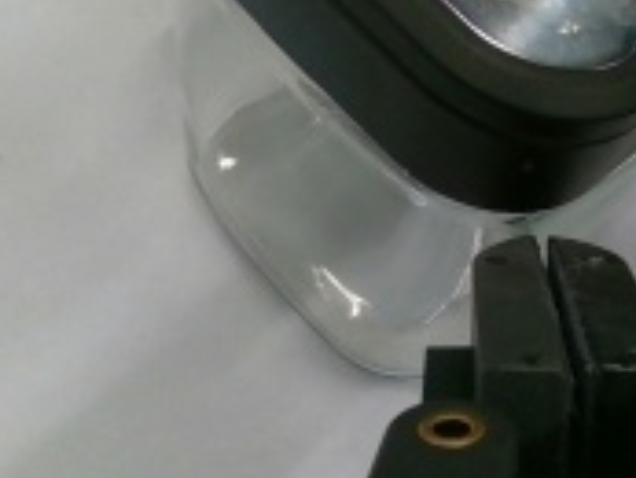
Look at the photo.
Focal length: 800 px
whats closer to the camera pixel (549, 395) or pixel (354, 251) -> Pixel (549, 395) is the nearer one.
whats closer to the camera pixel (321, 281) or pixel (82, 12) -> Pixel (321, 281) is the nearer one.
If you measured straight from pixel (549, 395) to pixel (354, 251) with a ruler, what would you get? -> ~8.9 centimetres
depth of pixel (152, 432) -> I'd say 14.4 centimetres.
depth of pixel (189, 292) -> Looks like 15.7 centimetres.
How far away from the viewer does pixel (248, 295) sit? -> Pixel (248, 295) sits about 15.8 centimetres away.
